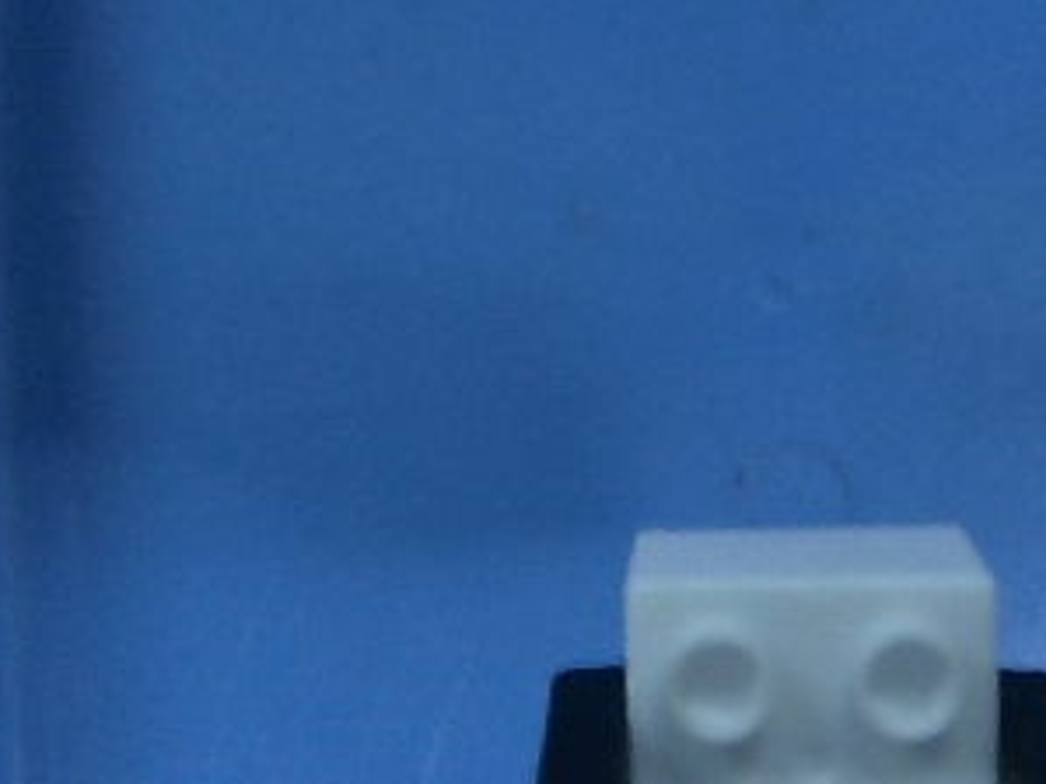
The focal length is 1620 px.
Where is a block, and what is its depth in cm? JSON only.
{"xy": [806, 670], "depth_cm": 13.9}
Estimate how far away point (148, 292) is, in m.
0.23
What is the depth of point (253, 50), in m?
0.23
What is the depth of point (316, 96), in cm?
22.9
